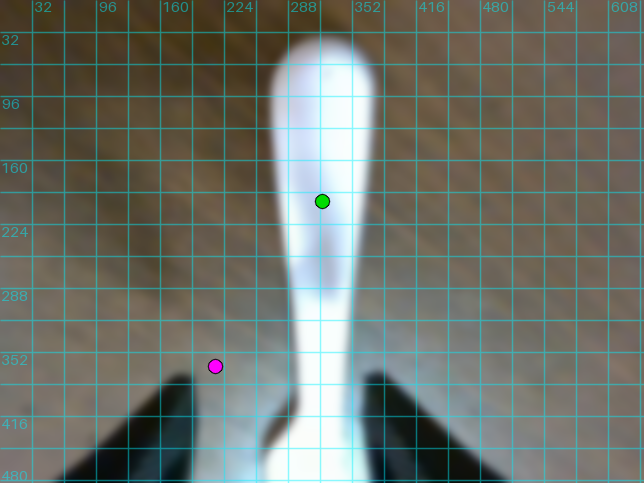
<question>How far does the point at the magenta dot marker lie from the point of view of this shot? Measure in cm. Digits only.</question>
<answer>11.6</answer>
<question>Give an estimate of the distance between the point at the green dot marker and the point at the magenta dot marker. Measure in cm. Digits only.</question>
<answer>5.3</answer>
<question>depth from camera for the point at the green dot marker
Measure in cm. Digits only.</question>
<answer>10.6</answer>
